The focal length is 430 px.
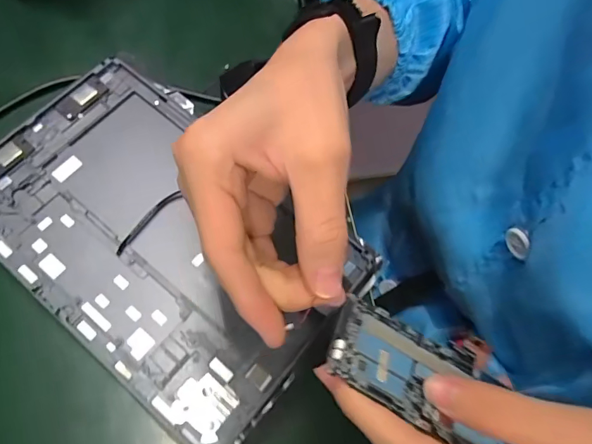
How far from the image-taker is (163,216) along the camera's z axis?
284mm

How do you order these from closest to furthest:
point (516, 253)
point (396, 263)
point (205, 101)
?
point (516, 253) < point (205, 101) < point (396, 263)

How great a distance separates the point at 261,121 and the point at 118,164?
0.521 feet

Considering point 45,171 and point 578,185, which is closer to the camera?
point 578,185

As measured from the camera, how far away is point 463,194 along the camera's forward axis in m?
0.30

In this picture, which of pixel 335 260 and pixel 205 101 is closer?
pixel 335 260

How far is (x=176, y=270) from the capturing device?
27.3 centimetres

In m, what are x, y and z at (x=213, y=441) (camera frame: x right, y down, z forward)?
(-0.048, 0.127, 0.235)

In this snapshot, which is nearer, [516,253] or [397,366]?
[397,366]

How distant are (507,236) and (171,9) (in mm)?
336

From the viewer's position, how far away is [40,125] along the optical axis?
295 mm

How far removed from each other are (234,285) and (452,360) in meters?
0.12

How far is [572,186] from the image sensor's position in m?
0.22

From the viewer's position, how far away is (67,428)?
24.4 cm

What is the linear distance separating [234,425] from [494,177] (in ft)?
0.71

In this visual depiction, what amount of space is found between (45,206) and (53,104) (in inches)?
3.23

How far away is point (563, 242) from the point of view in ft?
0.75

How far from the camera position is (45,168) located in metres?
0.28

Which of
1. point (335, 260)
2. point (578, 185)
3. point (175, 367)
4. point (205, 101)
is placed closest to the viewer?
point (335, 260)

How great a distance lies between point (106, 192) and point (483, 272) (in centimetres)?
26.3

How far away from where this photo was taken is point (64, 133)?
0.30m

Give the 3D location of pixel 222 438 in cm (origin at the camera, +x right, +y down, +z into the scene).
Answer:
(-4.3, 12.5, 23.7)

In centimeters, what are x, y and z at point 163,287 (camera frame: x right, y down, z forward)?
(-8.7, 4.3, 26.7)
